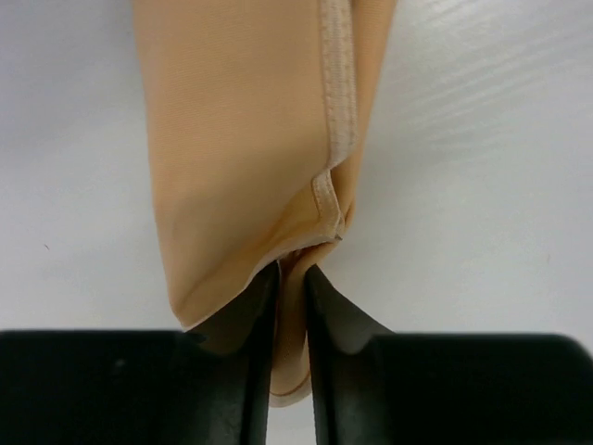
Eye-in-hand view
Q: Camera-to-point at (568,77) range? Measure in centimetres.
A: 11.8 cm
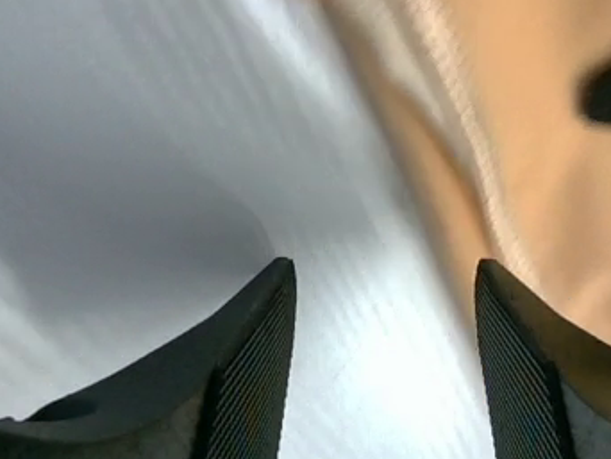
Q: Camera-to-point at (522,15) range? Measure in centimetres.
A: 14.0 cm
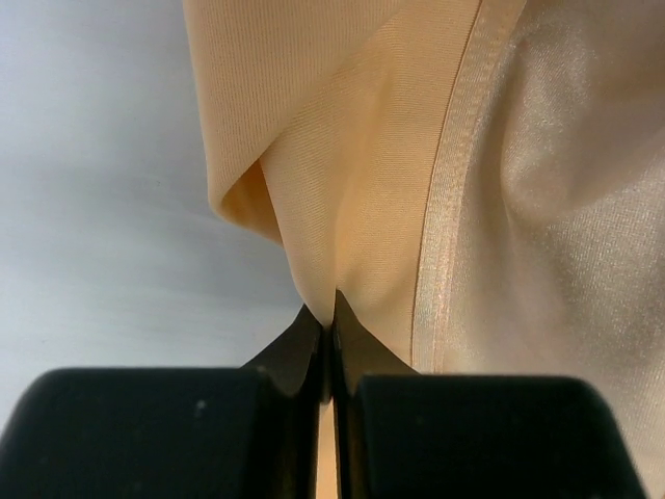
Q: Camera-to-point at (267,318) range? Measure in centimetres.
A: 15.3 cm
